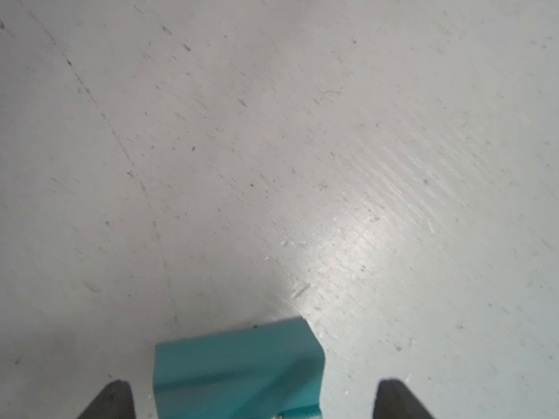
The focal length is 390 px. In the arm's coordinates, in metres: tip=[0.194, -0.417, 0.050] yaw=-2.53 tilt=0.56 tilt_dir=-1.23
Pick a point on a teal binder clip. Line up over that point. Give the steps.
Teal binder clip: pixel (235, 375)
Going straight down, the gripper lands at: (229, 372)
Gap right in the image ~ 0.002 m
Gap up in the image ~ -0.001 m
Image right, in the arm's axes = (cos(yaw), sin(yaw)) = (cos(-2.53), sin(-2.53)) = (-0.819, -0.574)
Image up, in the arm's axes = (-sin(yaw), cos(yaw)) = (0.574, -0.819)
Move = gap right * image right + gap up * image up = 0.002 * (-0.819, -0.574) + (-0.001) * (0.574, -0.819) = (-0.002, 0.000) m
Goal = tip + move = (0.194, -0.417) + (-0.002, 0.000) = (0.192, -0.417) m
Length of the move = sqrt((-0.002)**2 + 0.000**2) = 0.002 m
Lined up before the move (within 0.02 m)? 0.002 < 0.02, so yes
